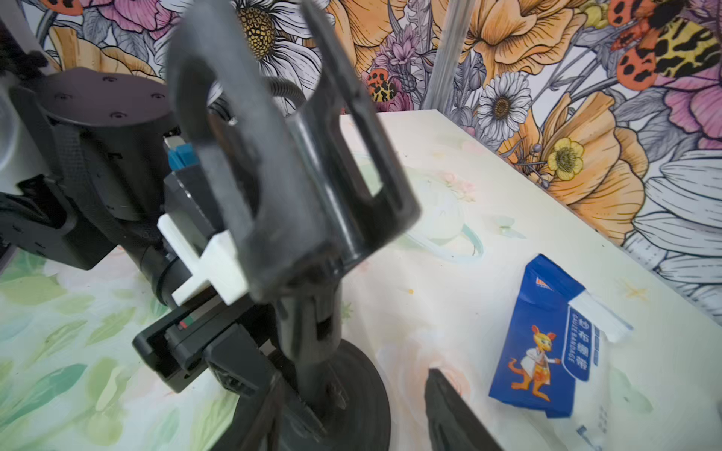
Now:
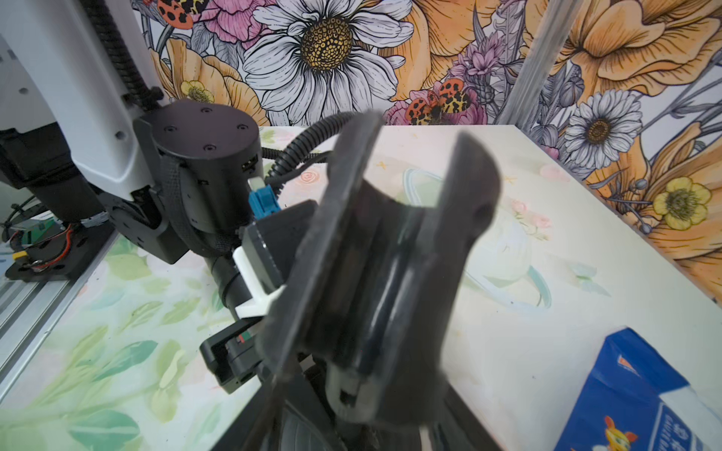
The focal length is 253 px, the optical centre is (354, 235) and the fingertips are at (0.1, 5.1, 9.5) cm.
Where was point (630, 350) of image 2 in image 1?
[543, 272]
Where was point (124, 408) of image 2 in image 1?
[51, 445]
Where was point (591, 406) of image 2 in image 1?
[521, 321]
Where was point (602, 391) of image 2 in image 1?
[528, 308]
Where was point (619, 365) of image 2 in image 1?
[537, 285]
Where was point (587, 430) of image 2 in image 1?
[521, 340]
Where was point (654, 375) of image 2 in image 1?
[562, 287]
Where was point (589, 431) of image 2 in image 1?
[522, 340]
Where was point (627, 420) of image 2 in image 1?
[547, 325]
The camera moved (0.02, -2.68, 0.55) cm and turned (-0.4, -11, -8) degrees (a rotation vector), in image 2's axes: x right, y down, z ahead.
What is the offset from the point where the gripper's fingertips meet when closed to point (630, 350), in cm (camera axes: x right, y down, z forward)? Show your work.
In image 1: (543, 272)
Lens distortion: small, but non-square pixels can throw off triangulation
Depth by eye: about 21.1 cm
Right of the camera: about 23.1 cm
Down from the camera: about 8.9 cm
From the fingertips = (right, down, depth) - fingertips = (23.1, 8.9, 21.1) - (0.1, 5.1, 9.5) = (23.0, 3.8, 11.6) cm
Between the fingers? no
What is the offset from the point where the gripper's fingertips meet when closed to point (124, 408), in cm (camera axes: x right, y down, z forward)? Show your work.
In image 1: (51, 445)
Lens distortion: small
With the camera's turn undone = (51, 445) rotated by (0.4, 11, 8) degrees = (129, 372)
Disparity in y = 372 - 408 = -36 px
Pixels from centre = 372 - 235 = 137 px
Depth = (focal length * move down - pixels from centre * move ahead) / disparity = (253 * (-2.68) - 137 * 0.55) / (-36) = (-678.04 - 75.35) / (-36) = -753.39 / (-36) = 20.9 cm
Right of the camera: about -19.1 cm
Down from the camera: about 13.3 cm
From the fingertips = (right, down, depth) - fingertips = (-19.1, 13.3, 20.9) - (0.1, 5.1, 9.5) = (-19.2, 8.2, 11.4) cm
Between the fingers? no
